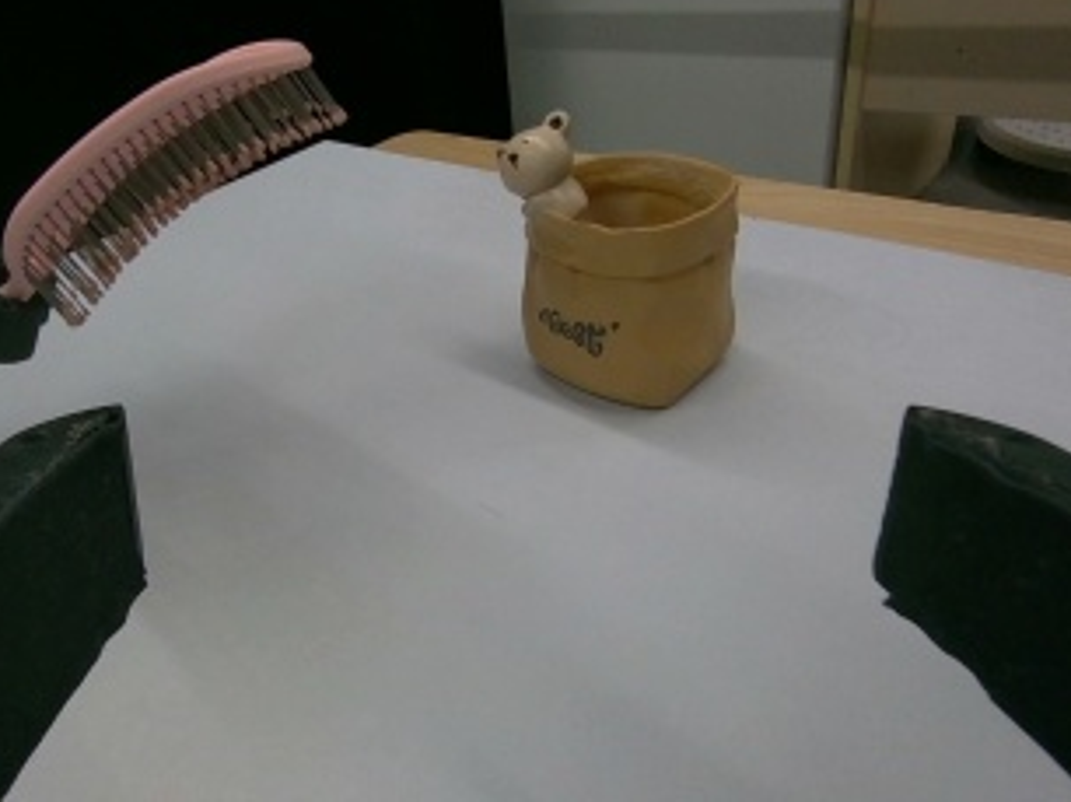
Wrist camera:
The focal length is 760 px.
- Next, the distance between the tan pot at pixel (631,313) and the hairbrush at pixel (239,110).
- Straight line: 147 mm.
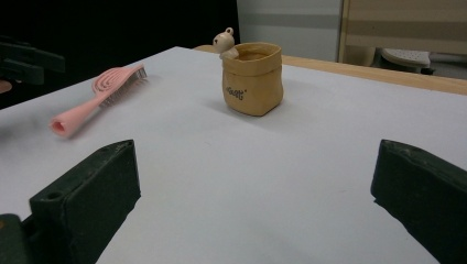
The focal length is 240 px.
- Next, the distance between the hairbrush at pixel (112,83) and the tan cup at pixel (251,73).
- Straight line: 274 mm.
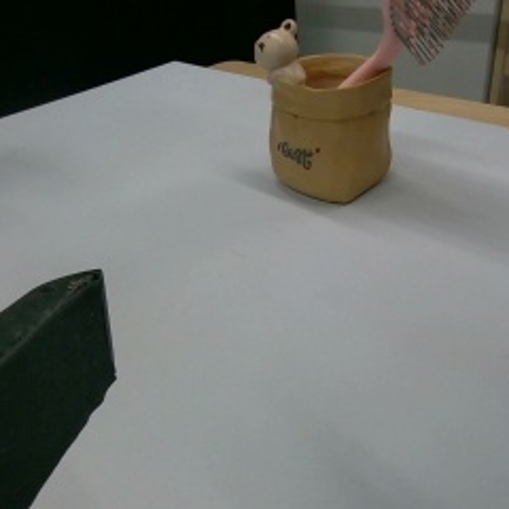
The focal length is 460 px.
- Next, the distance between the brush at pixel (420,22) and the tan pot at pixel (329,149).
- Straight line: 85 mm.
